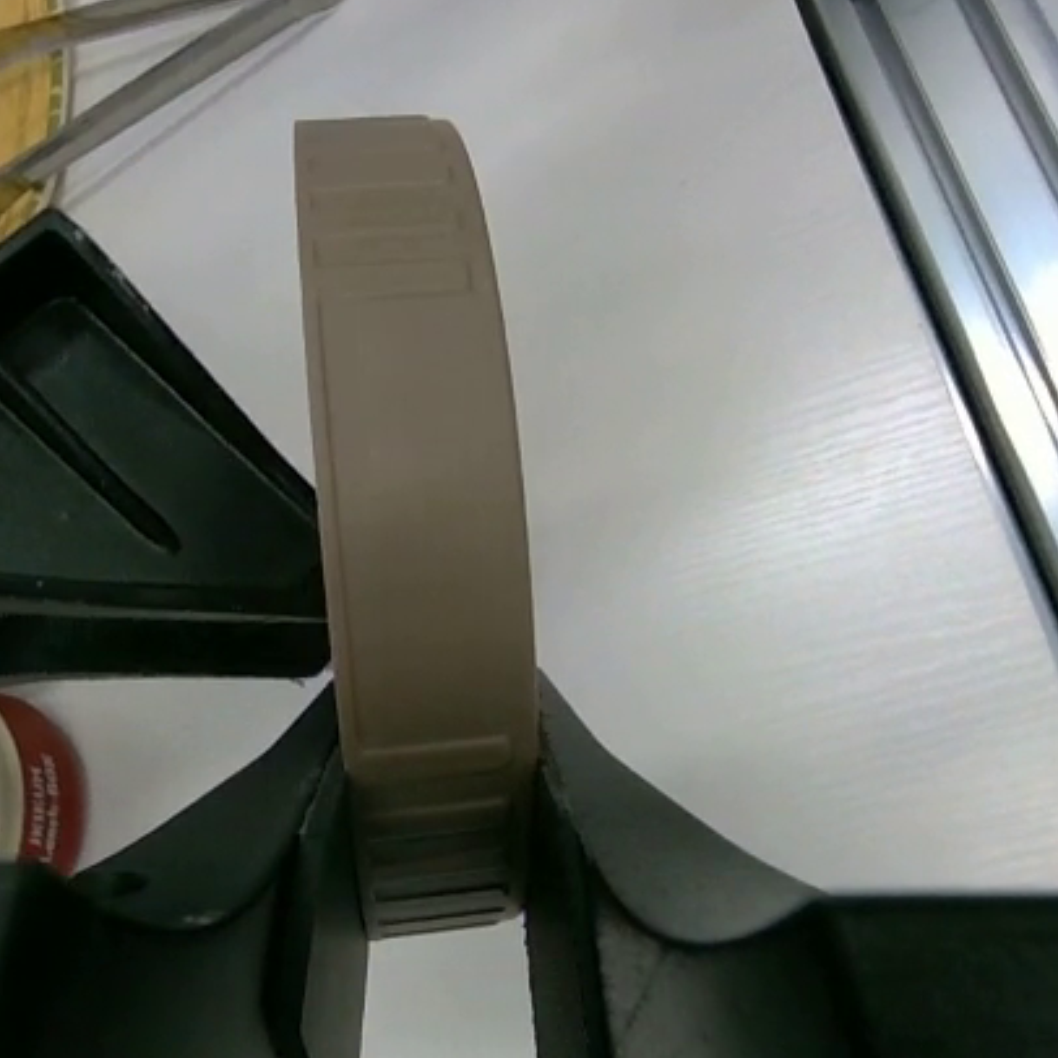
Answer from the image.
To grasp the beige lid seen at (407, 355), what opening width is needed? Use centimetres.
2.0
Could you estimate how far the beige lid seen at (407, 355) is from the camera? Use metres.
0.103
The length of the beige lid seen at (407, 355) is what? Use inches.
3.8
